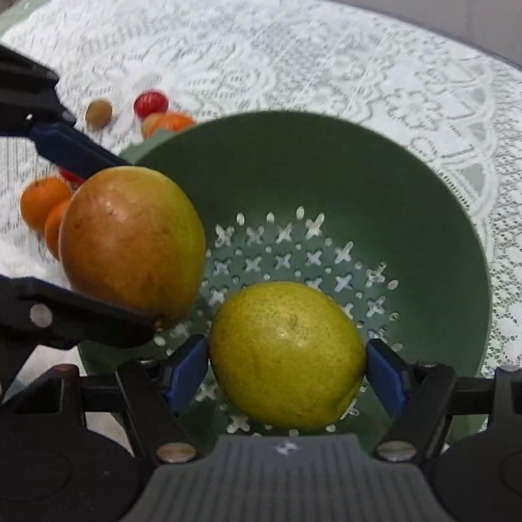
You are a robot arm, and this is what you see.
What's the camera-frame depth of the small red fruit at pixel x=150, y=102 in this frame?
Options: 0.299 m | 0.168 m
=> 0.299 m
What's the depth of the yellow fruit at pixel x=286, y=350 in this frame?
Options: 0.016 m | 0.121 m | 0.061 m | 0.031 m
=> 0.121 m
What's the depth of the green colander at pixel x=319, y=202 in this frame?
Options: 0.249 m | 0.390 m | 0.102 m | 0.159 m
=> 0.249 m
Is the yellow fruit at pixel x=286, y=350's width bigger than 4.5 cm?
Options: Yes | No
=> Yes
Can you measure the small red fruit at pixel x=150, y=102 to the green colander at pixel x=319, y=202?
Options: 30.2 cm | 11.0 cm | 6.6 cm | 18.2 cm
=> 18.2 cm
